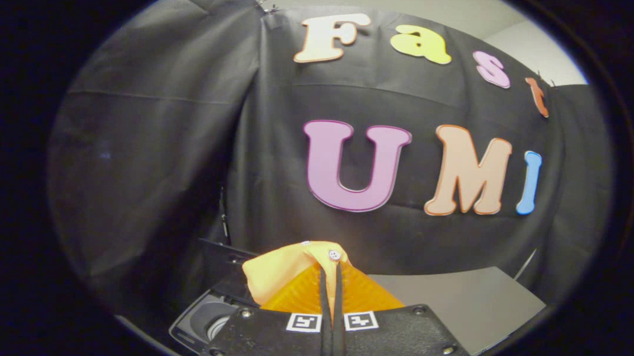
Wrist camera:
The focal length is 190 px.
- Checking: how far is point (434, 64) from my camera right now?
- around 45.7 centimetres
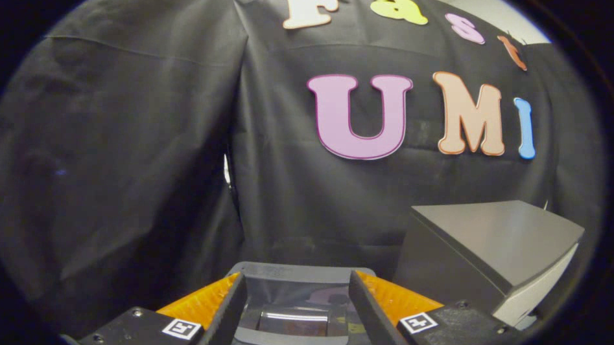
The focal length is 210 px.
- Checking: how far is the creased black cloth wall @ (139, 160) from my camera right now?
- around 24.6 centimetres
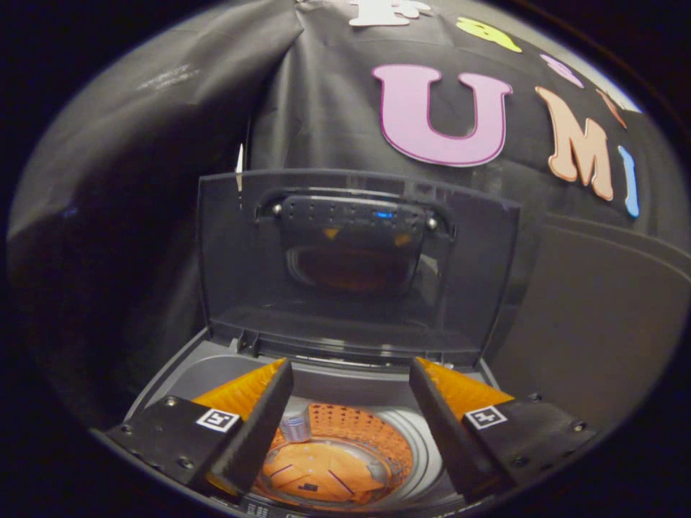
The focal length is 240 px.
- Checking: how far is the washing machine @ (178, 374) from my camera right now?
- around 17.9 centimetres
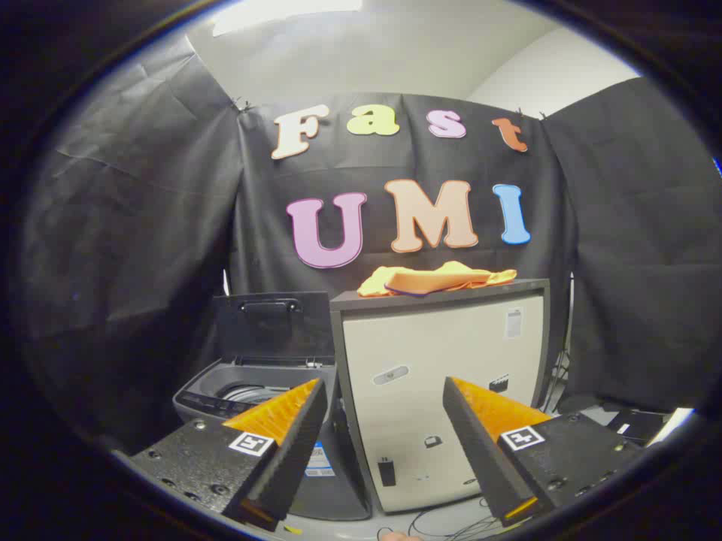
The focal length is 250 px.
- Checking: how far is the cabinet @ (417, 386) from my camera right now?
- around 34.3 centimetres
